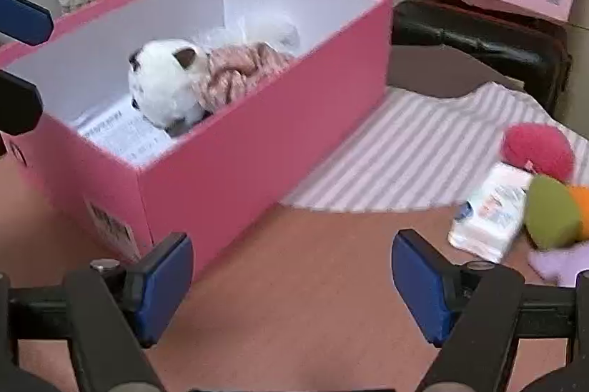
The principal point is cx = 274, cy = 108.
- What is the position of the fluffy pink pompom in m, measured from the camera along the axes x right, y down, z forward?
= 0.195, 0.021, 0.384
- What translation vector, in m, points from the camera to the white plush animal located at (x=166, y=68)? Axes: x right, y down, z forward.
= -0.099, -0.044, 0.423
